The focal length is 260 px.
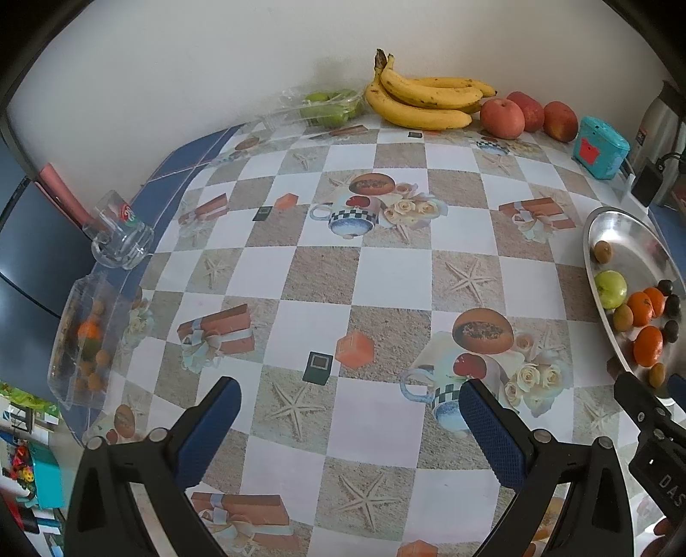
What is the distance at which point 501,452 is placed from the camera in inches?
2.62

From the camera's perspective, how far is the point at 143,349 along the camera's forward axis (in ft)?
0.800

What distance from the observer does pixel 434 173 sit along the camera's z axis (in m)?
0.276

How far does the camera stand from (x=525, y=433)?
0.209 ft

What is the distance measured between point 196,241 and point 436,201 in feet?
0.991

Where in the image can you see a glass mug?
(122, 234)

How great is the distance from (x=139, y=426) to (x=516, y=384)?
37.2 centimetres

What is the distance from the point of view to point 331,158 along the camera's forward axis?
0.322 meters

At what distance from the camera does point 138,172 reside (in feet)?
1.975

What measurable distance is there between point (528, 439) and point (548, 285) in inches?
7.76

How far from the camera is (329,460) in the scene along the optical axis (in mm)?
169

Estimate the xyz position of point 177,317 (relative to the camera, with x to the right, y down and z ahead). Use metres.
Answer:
(-0.192, 0.017, 0.253)

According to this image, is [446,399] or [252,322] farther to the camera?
[252,322]

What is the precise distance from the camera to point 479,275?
0.214 metres

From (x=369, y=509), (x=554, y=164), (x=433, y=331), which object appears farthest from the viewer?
(x=554, y=164)

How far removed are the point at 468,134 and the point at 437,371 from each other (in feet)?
1.155

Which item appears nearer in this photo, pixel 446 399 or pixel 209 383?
pixel 446 399

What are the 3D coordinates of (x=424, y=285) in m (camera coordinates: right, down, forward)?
(0.066, -0.014, 0.219)
